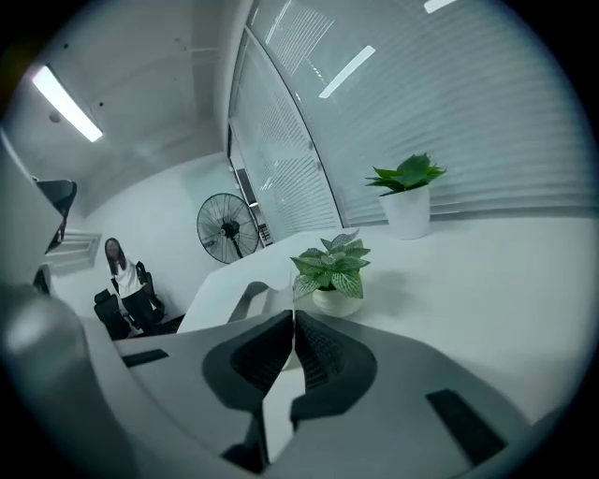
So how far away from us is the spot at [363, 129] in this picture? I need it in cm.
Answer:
Approx. 32.8 centimetres.
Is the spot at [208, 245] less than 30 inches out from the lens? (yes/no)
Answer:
No.
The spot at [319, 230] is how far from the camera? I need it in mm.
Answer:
Approx. 703 millimetres.
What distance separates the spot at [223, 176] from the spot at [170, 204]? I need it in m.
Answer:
Approx. 0.994 metres.
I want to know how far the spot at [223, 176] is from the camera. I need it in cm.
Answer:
Approx. 209.0 centimetres.
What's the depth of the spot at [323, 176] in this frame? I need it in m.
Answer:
Approx. 0.542 metres.
